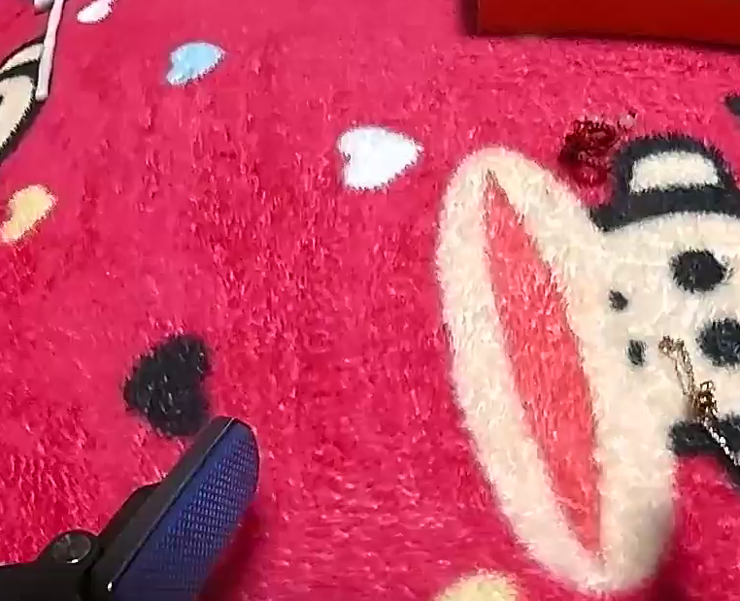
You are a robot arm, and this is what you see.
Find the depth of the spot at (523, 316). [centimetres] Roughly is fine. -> Roughly 17 cm from the viewpoint.
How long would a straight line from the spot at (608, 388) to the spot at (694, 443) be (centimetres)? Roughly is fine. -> I'd say 3 cm.
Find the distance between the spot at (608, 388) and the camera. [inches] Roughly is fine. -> Its depth is about 6 in.
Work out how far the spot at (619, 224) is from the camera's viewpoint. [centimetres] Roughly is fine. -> It's about 18 cm away.
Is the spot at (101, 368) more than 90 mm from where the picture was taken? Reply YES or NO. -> YES
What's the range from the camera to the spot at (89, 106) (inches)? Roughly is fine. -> About 10 in.
